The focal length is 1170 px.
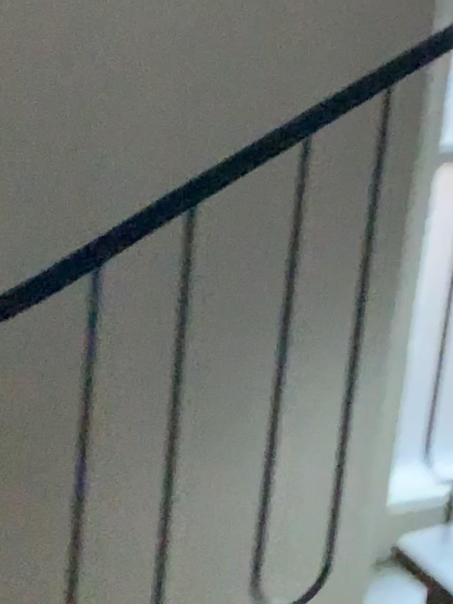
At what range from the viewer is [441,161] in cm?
186

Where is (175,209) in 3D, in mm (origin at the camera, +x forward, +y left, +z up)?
(1890, 83, 149)

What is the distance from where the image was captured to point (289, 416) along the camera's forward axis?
2205mm

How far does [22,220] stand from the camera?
73.3 inches

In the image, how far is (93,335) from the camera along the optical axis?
1.99 m

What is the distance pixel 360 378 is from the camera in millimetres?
2257

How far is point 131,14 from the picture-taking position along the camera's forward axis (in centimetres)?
180

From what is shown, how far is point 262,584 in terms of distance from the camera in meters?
2.34

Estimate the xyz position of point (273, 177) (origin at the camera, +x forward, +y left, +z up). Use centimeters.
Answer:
(198, -8, 21)

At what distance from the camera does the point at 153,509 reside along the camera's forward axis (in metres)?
2.17

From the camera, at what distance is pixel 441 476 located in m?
2.66

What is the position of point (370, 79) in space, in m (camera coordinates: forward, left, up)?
(1.70, -0.21, 0.33)
